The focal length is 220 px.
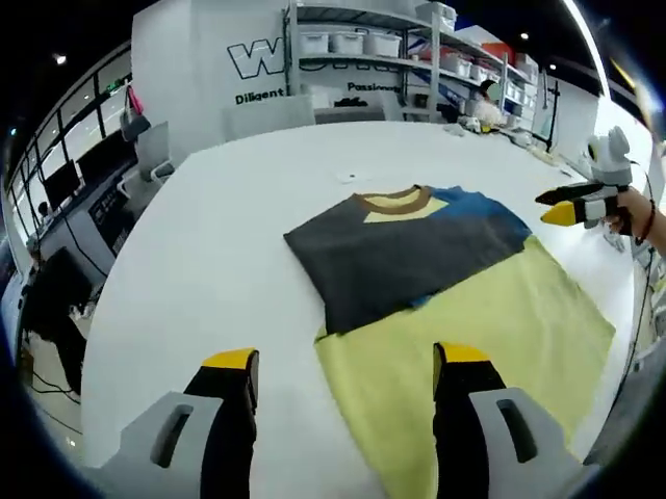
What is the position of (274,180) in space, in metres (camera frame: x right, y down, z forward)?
(-0.125, -0.136, 0.406)

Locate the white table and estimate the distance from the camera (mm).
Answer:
(208, 270), 232 mm

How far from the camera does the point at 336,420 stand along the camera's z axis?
121 mm

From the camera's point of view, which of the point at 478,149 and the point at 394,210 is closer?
the point at 394,210

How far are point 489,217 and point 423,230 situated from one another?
134 millimetres

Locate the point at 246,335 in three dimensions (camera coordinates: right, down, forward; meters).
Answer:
(-0.081, 0.076, 0.174)

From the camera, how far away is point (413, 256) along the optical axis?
23.0 centimetres

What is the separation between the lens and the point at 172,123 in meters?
1.496

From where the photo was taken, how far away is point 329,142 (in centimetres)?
59.5

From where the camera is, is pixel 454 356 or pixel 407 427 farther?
pixel 407 427

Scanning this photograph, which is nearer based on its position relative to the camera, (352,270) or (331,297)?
(331,297)

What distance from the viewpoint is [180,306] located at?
0.193m

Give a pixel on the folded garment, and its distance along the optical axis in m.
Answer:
[401,250], 0.238 m

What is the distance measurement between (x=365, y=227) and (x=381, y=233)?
2.3 centimetres

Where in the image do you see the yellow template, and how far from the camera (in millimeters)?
[489,322], 167 millimeters

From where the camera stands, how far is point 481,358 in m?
0.079

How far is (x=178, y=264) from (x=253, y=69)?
8.144 ft

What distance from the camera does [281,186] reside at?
38.3cm

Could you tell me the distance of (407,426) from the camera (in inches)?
4.44

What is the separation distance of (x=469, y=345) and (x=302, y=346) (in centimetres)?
14.4
